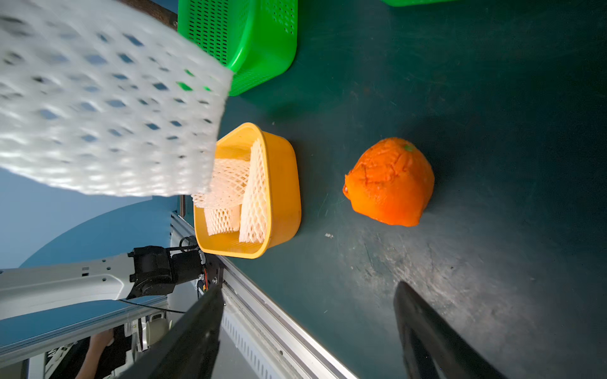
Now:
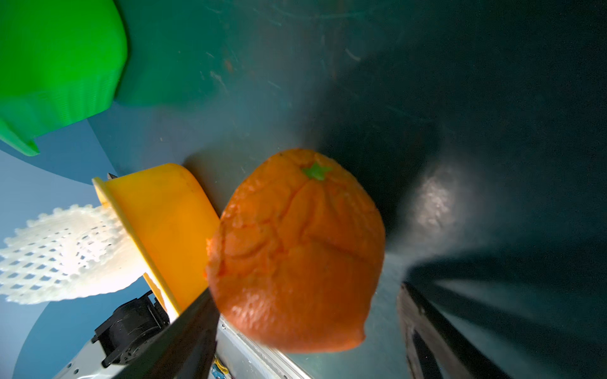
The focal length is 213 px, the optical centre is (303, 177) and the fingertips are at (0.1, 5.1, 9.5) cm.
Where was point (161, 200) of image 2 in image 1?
[279, 151]
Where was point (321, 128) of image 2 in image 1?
[413, 127]
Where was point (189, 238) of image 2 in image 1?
[285, 179]
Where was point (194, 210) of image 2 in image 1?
[290, 167]
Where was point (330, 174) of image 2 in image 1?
[414, 150]
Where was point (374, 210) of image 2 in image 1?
[430, 168]
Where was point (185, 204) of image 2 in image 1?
[287, 160]
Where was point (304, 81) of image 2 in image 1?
[412, 105]
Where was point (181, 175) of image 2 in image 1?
[289, 144]
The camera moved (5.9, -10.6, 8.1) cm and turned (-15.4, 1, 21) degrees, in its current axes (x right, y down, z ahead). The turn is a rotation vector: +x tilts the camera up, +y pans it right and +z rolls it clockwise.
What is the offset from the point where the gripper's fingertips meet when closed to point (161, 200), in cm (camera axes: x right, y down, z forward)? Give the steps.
Same point in image 1: (279, 151)
Lens distortion: small
Corrected for the turn = (279, 151) rotated by (15.4, -1, -21) degrees = (254, 103)
Shift in y = 103 - 200 = -97 px
Pixels from centre = 103 - 177 = -74 px
Depth = (focal length * move down - pixels from centre * move ahead) / shift = (213 * (-10.6) - (-74) * 8.1) / (-97) = (-2257.8 - (-599.4)) / (-97) = -1658.4 / (-97) = 17.1 cm
Right of the camera ≈ -11.5 cm
Down from the camera ≈ 1.7 cm
Offset = (right, down, depth) - fingertips = (-11.5, 1.7, 17.1) - (0.1, 5.1, 9.5) = (-11.6, -3.4, 7.6) cm
If I closed now, would that point be between the fingertips? no
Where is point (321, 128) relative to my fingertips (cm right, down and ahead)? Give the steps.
Same point in image 1: (413, 127)
Lens distortion: small
Corrected for the turn = (413, 127) rotated by (15.4, -1, -21) degrees = (383, 20)
Shift in y = 20 - 128 = -108 px
Pixels from centre = 20 - 177 = -157 px
Depth = (focal length * move down - pixels from centre * move ahead) / shift = (213 * (-10.6) - (-157) * 8.1) / (-108) = (-2257.8 - (-1271.7)) / (-108) = -986.1 / (-108) = 9.1 cm
Right of the camera = (x - centre x) * depth / focal length = (321 - 303) * 9.1 / 213 = 0.8 cm
Down from the camera = (y - centre y) * depth / focal length = (128 - 177) * 9.1 / 213 = -2.1 cm
Offset = (right, down, depth) - fingertips = (0.8, -2.1, 9.1) - (0.1, 5.1, 9.5) = (0.7, -7.2, -0.4) cm
If I closed now, would that point be between the fingertips? no
